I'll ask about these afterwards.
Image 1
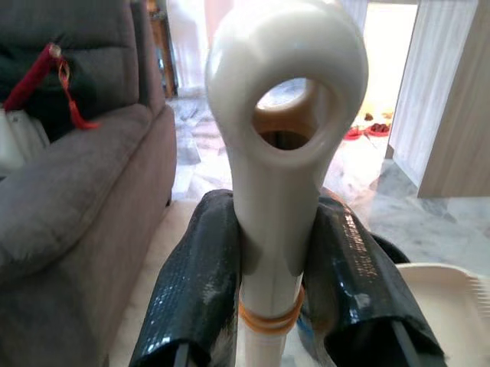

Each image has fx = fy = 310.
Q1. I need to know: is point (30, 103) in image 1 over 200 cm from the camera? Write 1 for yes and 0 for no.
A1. 0

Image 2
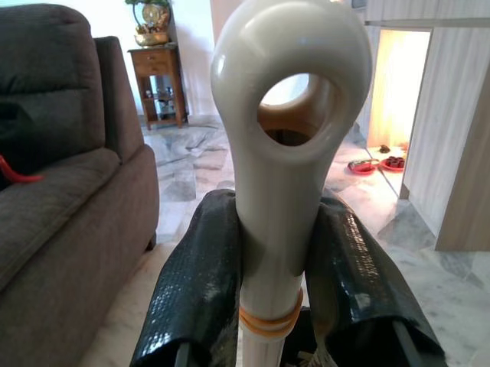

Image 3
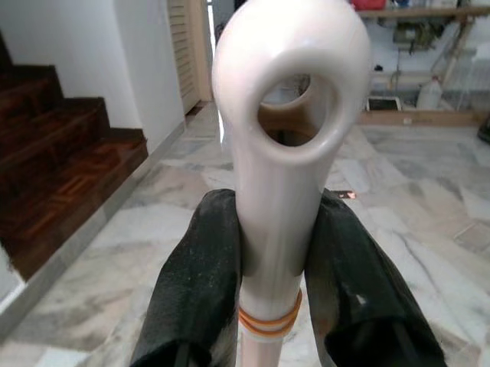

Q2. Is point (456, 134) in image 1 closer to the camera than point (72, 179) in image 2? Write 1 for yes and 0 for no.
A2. 0

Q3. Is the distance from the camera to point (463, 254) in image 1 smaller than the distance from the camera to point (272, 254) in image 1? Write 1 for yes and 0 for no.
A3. 0

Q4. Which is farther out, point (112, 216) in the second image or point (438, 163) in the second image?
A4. point (438, 163) in the second image

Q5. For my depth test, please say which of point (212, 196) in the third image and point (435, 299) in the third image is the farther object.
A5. point (435, 299) in the third image

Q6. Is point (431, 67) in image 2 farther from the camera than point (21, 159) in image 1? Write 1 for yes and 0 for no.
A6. 1

